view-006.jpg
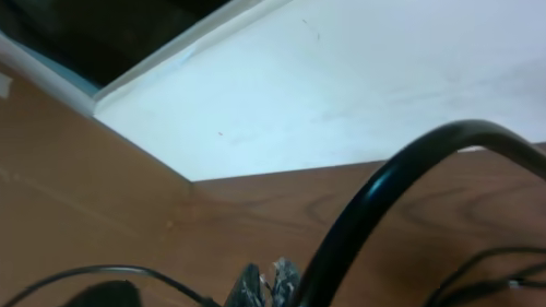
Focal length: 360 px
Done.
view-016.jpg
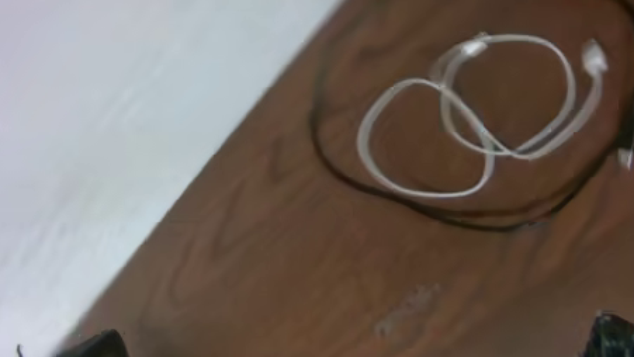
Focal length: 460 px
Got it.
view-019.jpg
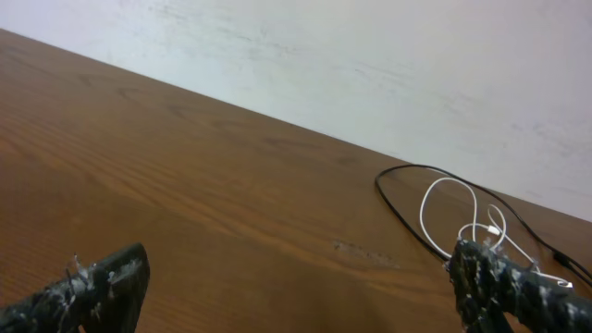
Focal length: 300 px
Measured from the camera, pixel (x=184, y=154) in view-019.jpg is 44.3 centimeters away.
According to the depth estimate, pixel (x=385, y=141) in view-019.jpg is 60.6 centimeters from the camera.
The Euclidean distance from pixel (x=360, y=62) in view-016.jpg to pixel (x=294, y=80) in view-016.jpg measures 9.1 centimeters.
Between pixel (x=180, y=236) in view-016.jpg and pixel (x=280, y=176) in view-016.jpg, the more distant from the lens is pixel (x=180, y=236) in view-016.jpg.
